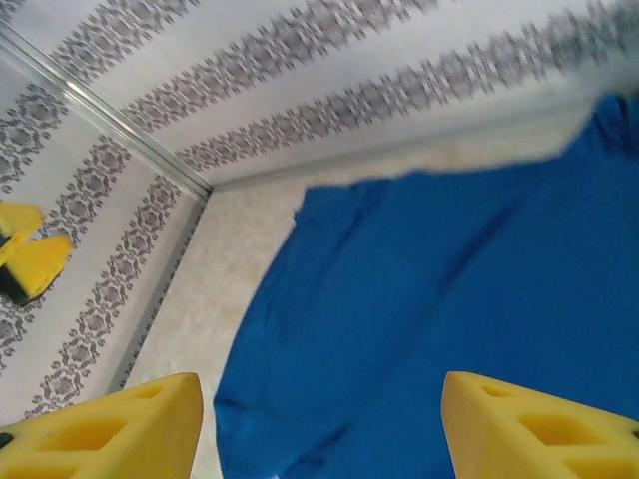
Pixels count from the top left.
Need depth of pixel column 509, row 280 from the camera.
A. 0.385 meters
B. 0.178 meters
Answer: A
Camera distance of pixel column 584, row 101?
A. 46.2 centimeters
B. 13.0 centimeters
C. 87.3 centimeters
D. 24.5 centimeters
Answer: A
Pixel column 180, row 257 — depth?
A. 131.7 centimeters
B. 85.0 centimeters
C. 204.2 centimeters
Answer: B
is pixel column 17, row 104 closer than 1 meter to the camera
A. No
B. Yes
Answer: B
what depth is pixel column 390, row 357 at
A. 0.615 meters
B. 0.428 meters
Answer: B
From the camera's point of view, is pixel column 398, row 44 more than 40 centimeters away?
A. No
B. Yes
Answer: B
